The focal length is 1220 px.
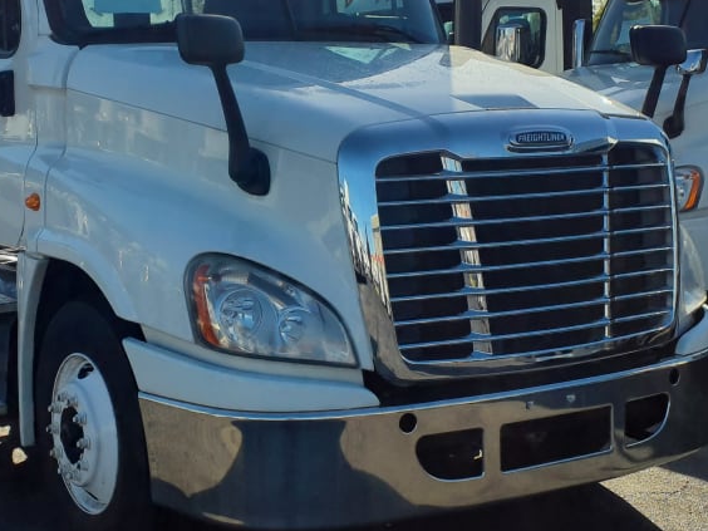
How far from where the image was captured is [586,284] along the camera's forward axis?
4.12 meters

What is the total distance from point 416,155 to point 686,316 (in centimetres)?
139

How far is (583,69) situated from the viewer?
9844mm

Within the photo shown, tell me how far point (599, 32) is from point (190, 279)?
7.19 m

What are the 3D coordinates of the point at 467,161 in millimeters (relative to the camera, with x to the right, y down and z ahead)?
(350, -325, 3834)

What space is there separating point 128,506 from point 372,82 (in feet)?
5.66

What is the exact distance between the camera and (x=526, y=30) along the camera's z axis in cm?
1053

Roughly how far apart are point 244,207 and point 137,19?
53.3 inches

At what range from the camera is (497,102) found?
414 centimetres

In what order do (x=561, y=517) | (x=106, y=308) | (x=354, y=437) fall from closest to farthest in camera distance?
(x=354, y=437) < (x=106, y=308) < (x=561, y=517)

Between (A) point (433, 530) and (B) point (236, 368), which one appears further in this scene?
(A) point (433, 530)

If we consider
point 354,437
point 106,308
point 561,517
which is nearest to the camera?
point 354,437

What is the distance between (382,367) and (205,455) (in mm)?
619

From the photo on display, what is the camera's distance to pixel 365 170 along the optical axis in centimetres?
374

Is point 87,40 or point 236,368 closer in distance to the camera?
point 236,368

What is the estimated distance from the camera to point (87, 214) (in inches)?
172

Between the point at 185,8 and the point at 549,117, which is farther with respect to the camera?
the point at 185,8

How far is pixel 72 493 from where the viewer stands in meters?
4.57

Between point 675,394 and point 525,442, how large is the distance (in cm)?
69

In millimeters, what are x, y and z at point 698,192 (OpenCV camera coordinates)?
(2259, -487, 8284)

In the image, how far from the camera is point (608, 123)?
4.18 m

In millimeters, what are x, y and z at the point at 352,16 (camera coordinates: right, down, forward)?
(-9, -1097, 5361)

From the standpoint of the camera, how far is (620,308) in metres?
4.27
